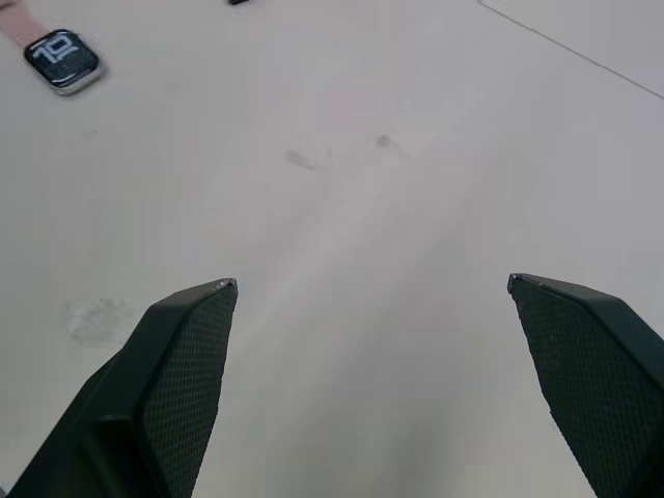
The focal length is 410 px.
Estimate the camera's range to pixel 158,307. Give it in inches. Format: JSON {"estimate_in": 2.9}
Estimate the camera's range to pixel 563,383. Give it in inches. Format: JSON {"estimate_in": 3.1}
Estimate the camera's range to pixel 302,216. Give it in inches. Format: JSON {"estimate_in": 8.3}
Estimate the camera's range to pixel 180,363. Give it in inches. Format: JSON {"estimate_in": 2.6}
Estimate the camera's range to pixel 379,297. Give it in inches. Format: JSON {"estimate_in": 7.4}
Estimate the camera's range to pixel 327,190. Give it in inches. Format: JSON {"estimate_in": 8.6}
